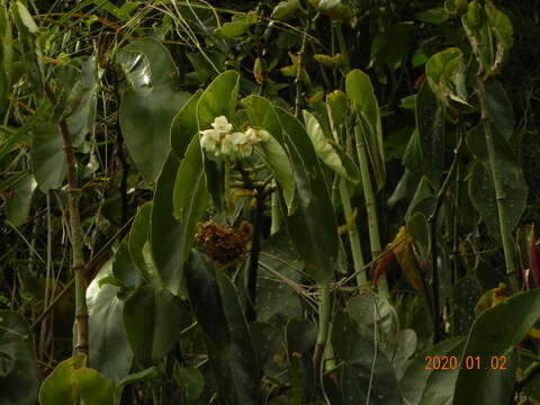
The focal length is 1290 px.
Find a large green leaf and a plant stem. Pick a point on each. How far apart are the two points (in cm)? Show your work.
Large green leaf: at (311, 205), depth ≈ 129.0 cm
Plant stem: at (74, 236), depth ≈ 137.3 cm
Gap in the image plane ≈ 25.2 cm
Depth gap = 137.3 - 129.0 = 8.3 cm
Total distance = sqrt(gap in the image plane^2 + depth gap^2) = sqrt(25.2^2 + 8.3^2) = 26.5 cm
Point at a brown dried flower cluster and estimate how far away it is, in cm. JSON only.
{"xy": [224, 241], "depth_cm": 137.7}
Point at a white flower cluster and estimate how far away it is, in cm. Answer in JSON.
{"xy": [230, 141], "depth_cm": 118.7}
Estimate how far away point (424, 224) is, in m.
1.520
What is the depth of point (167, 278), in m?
1.241
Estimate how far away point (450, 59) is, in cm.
146.6
